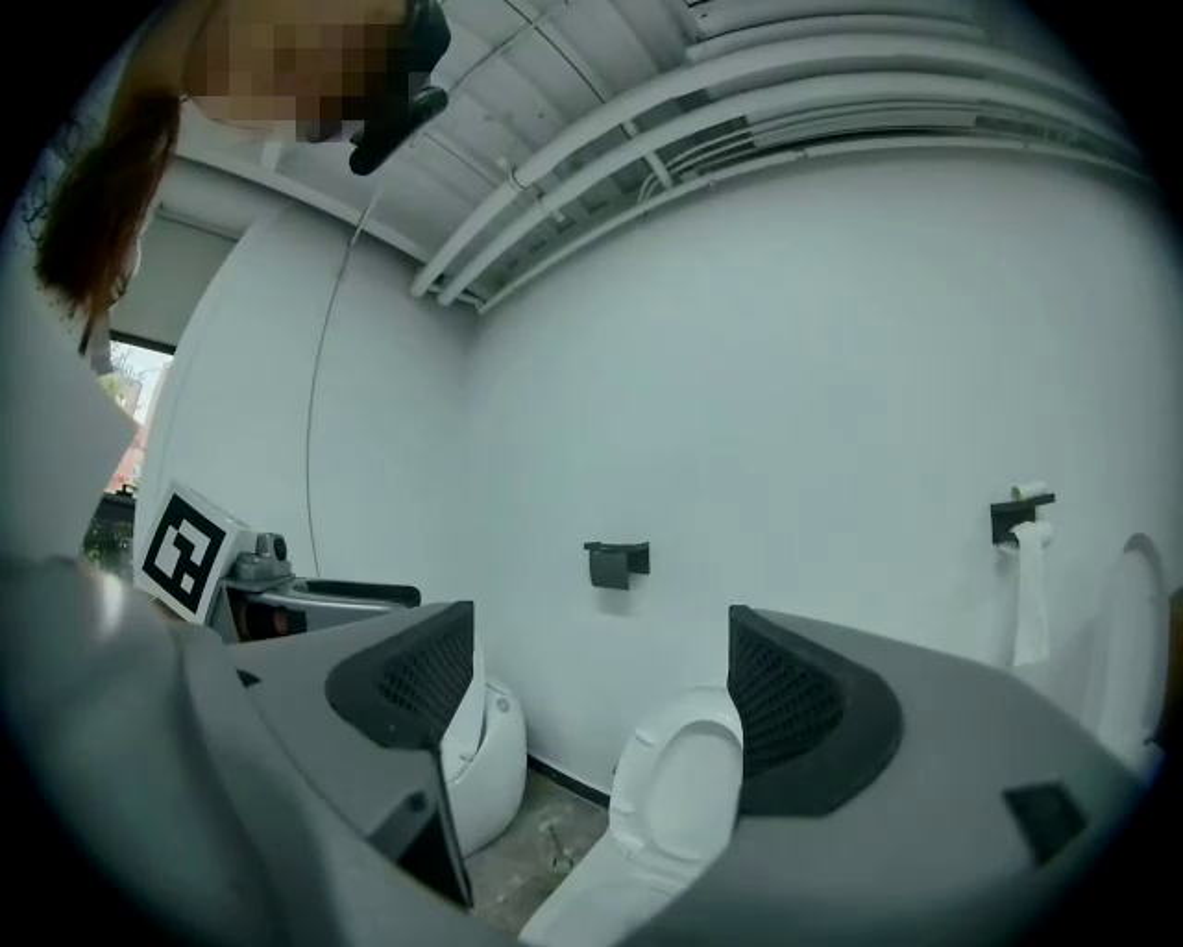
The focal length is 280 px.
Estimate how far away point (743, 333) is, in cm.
75.4
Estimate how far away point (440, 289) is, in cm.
141.8
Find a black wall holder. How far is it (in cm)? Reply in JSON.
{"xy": [610, 563], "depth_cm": 77.5}
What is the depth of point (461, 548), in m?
1.392
